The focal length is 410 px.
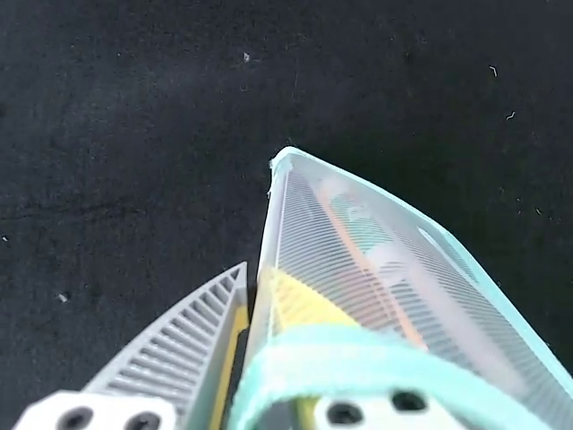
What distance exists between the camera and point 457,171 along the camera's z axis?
0.205 meters

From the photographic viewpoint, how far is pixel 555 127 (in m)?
0.204

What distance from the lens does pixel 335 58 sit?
19.0cm

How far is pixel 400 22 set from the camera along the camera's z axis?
0.620 feet

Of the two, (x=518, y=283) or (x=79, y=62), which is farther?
(x=518, y=283)

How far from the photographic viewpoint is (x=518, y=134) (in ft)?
0.668

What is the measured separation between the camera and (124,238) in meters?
0.197

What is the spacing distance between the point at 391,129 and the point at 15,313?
0.670ft

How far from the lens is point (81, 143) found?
7.40 inches

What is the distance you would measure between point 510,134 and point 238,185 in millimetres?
137

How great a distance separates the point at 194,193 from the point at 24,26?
102 millimetres

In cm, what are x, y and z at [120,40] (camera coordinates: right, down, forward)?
(-6.9, -7.4, 18.1)

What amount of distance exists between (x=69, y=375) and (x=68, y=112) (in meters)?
0.130

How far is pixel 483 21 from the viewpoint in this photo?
19.2 cm

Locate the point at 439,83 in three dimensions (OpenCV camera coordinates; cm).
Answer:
(7.8, -6.0, 19.6)
